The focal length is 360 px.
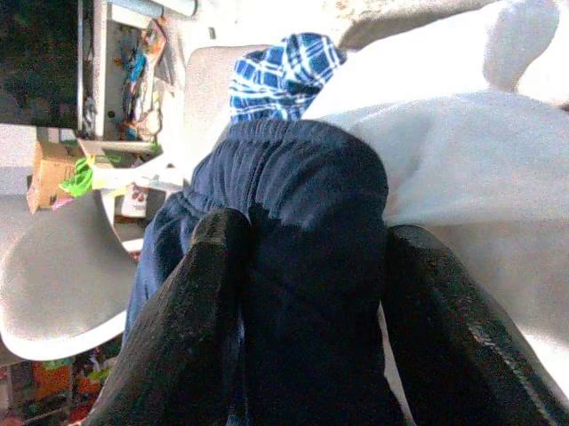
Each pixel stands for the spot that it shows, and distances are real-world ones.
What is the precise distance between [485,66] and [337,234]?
9.0cm

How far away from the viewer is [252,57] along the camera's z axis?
0.244 m

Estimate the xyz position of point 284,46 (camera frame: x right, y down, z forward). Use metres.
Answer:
(-0.002, -0.101, 0.218)

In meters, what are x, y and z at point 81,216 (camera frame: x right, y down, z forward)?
(-0.400, 0.008, 0.694)

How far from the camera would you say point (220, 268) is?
72 millimetres

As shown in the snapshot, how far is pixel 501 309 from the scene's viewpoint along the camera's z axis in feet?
0.210

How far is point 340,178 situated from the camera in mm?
88

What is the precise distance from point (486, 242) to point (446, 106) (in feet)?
0.159

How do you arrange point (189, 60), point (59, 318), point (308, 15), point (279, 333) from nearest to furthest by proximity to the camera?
point (279, 333), point (59, 318), point (189, 60), point (308, 15)

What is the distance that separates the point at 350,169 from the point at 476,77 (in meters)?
0.069

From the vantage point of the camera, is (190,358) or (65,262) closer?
(190,358)

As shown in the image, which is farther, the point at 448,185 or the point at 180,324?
the point at 448,185

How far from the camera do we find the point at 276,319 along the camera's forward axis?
8.1cm

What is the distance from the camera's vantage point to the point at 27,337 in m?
0.454

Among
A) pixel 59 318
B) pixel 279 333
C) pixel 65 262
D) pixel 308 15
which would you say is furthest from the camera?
pixel 308 15

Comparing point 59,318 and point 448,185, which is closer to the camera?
point 448,185

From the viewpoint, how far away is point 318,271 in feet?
0.265

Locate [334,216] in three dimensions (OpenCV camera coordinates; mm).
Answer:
(11, 1, 83)

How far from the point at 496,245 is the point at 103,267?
566mm

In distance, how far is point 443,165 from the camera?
101 millimetres

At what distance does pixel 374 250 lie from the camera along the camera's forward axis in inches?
3.26

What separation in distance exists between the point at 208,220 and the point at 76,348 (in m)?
0.422
